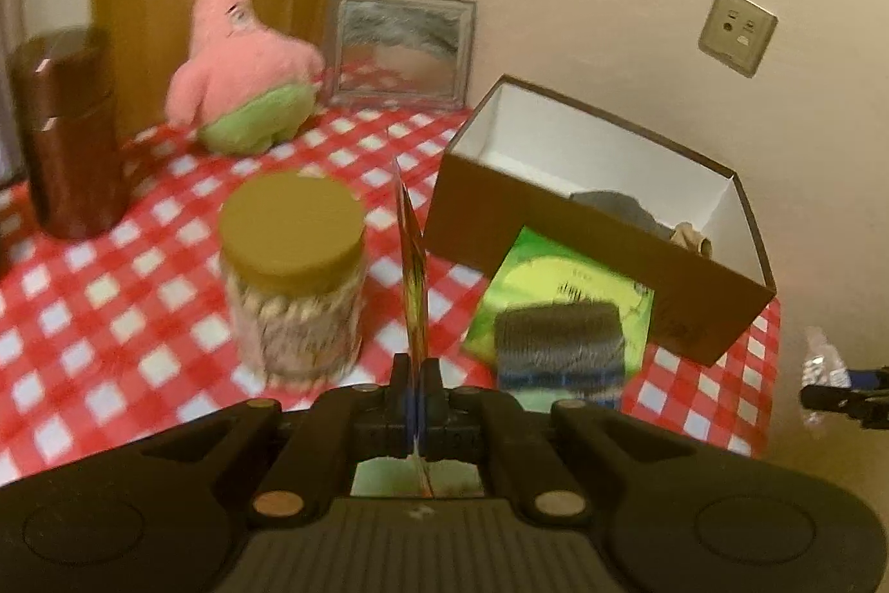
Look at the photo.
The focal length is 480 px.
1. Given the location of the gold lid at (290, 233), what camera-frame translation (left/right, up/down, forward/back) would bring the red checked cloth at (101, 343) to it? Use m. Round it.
right by 0.18 / up by 0.09 / back by 0.05
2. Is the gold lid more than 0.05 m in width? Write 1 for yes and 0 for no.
1
